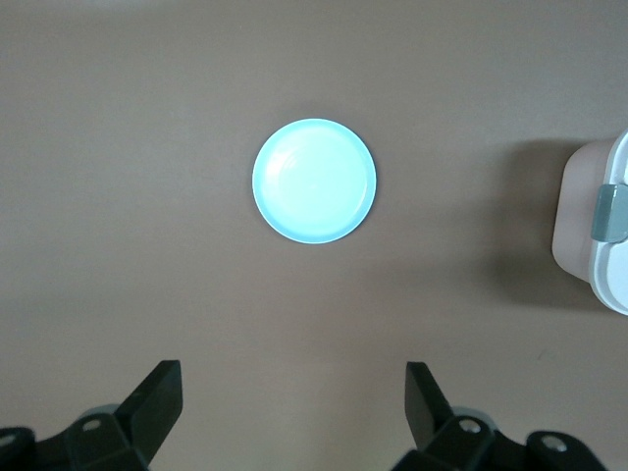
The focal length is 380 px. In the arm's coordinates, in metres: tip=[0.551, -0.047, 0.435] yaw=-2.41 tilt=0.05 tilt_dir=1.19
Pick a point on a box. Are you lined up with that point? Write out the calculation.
Box: at (598, 230)
Spot straight below the gripper: (324, 247)
Error right in the image ≈ 0.316 m
Error up in the image ≈ 0.035 m
Image right, in the arm's axes = (cos(yaw), sin(yaw)) = (cos(-2.41), sin(-2.41)) = (-0.744, -0.668)
Image up, in the arm's axes = (-sin(yaw), cos(yaw)) = (0.668, -0.744)
Move = error right × image right + error up × image up = 0.316 × (-0.744, -0.668) + 0.035 × (0.668, -0.744) = (-0.212, -0.237) m
Goal = tip + move = (0.551, -0.047) + (-0.212, -0.237) = (0.339, -0.284) m
Length of the move = √((-0.212)² + (-0.237)²) = 0.318 m
Lined up (within 0.02 m)? 0.318 ≥ 0.02, so no
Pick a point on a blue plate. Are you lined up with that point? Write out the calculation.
Blue plate: at (314, 182)
Spot straight below the gripper: (324, 247)
Error right in the image ≈ -0.013 m
Error up in the image ≈ 0.102 m
Image right, in the arm's axes = (cos(yaw), sin(yaw)) = (cos(-2.41), sin(-2.41)) = (-0.744, -0.668)
Image up, in the arm's axes = (-sin(yaw), cos(yaw)) = (0.668, -0.744)
Move = error right × image right + error up × image up = -0.013 × (-0.744, -0.668) + 0.102 × (0.668, -0.744) = (0.078, -0.067) m
Goal = tip + move = (0.551, -0.047) + (0.078, -0.067) = (0.629, -0.114) m
Length of the move = √(0.078² + (-0.067)²) = 0.103 m
Lined up (within 0.02 m)? 0.103 ≥ 0.02, so no
